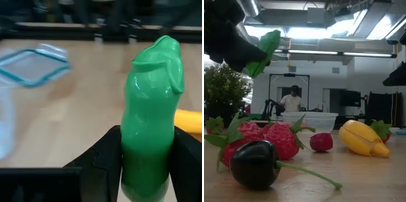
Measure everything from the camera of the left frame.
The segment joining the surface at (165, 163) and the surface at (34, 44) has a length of 59 cm.
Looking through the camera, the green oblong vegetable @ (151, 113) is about 7 cm away.
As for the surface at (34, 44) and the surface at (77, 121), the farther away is the surface at (34, 44).
